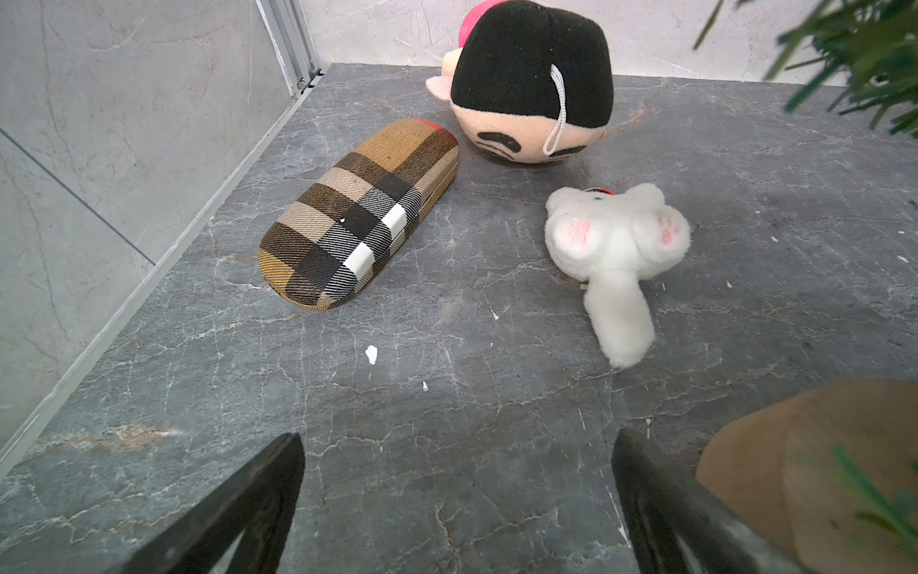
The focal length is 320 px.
Q: Suppose the white soft toy at 617,249 gets flicked horizontally so it crosses the whole picture before leaving. Does it go left or right?
A: Left
Q: With the picture turned half a revolution, where would the gripper lie relative to the white soft toy at 617,249, left or right?
A: Right
